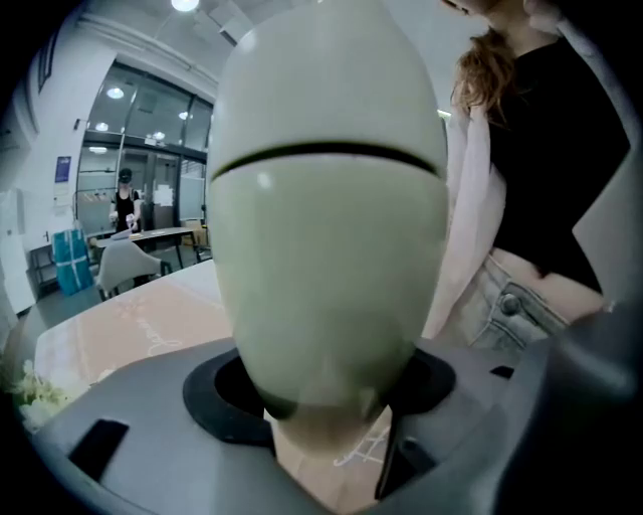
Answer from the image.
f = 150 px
What's the depth of the spot at (195, 343) in this frame?
20.5cm
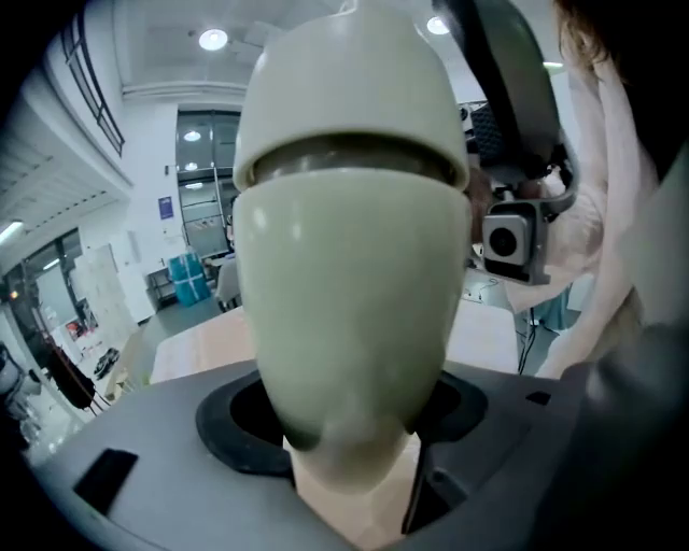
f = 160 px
What's the depth of the spot at (219, 206) in this frame?
314.8cm
